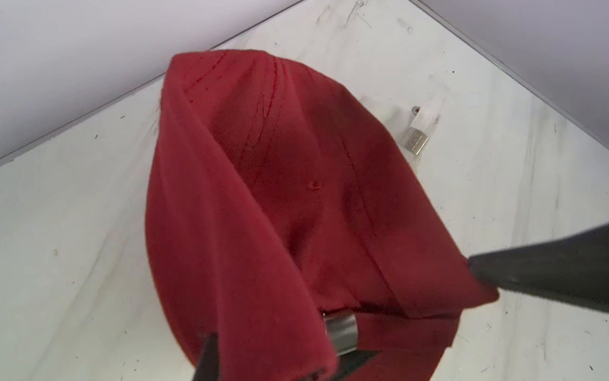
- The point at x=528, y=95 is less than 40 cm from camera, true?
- no
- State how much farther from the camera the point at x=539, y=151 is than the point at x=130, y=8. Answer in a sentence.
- Taking the point at x=130, y=8 as the reference, the point at x=539, y=151 is farther away by 17.3 cm.
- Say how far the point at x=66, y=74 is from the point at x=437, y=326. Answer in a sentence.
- The point at x=437, y=326 lies at a distance from the point at x=66, y=74 of about 45.1 cm.
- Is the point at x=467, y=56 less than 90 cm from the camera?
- yes
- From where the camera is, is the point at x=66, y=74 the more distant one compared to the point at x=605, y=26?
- no
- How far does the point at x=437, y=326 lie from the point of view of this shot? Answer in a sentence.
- The camera is separated from the point at x=437, y=326 by 21.1 cm.
